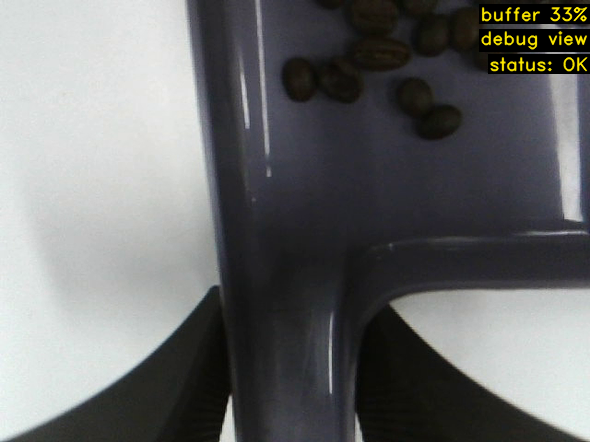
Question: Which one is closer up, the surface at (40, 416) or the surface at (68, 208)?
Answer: surface at (68, 208)

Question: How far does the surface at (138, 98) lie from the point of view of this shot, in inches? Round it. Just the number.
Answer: 5

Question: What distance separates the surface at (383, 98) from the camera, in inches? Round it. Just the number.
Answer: 5

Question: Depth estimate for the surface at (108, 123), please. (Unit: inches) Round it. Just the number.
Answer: 5

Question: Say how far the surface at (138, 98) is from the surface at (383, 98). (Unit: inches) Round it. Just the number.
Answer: 2

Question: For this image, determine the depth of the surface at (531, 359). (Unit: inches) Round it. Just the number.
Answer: 5

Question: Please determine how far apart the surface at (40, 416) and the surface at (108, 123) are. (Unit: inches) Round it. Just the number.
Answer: 3

